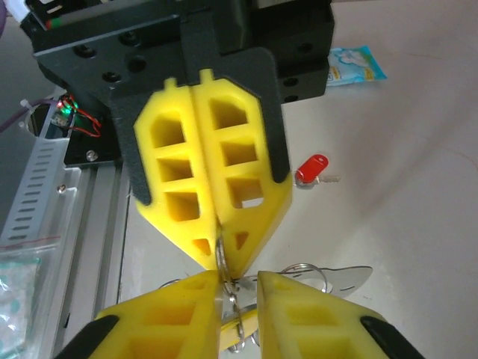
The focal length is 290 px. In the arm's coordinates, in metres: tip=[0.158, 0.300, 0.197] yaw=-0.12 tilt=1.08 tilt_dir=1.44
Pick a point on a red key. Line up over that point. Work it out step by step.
Red key: pixel (313, 168)
Going straight down, the gripper lands at: (241, 284)
Gap right in the image ~ 0.089 m
Gap up in the image ~ 0.183 m
Image right, in the arm's axes = (cos(yaw), sin(yaw)) = (cos(-0.12), sin(-0.12)) = (0.993, -0.120)
Image up, in the arm's axes = (-sin(yaw), cos(yaw)) = (0.120, 0.993)
Move = gap right * image right + gap up * image up = 0.089 * (0.993, -0.120) + 0.183 * (0.120, 0.993) = (0.110, 0.171) m
New position = tip + move = (0.158, 0.300) + (0.110, 0.171) = (0.268, 0.471) m
Distance to move = sqrt(0.110**2 + 0.171**2) = 0.203 m
Lined up before moving (within 0.02 m)? 0.203 >= 0.02, so no
